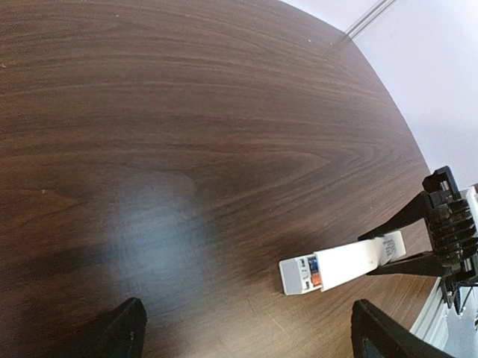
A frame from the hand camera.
distance from fingertips to the white cover strip at (359,259)? Roughly is fine. Answer in a sentence.
That's about 13 cm.
